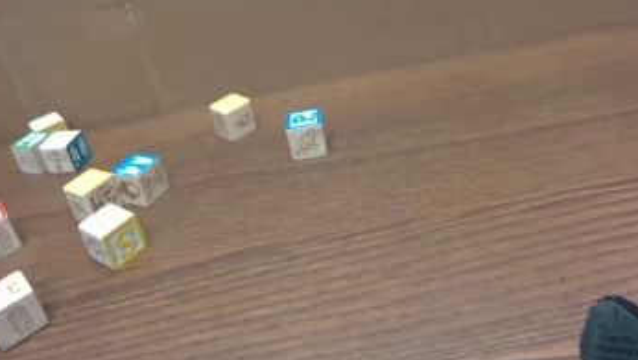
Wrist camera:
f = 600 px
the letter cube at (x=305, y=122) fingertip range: 391 mm
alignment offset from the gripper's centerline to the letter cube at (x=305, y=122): right: 4 mm; down: 143 mm
